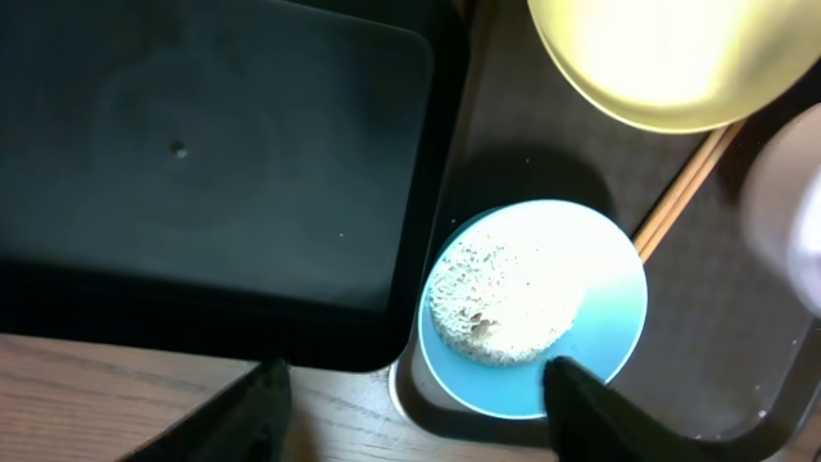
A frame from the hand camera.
In your own frame, how far and which ways do you need to move to touch the black tray at (x=207, y=168)?
a. 110 mm left; 5 mm up; 143 mm forward b. 110 mm right; 5 mm up; 143 mm forward
Answer:
a.
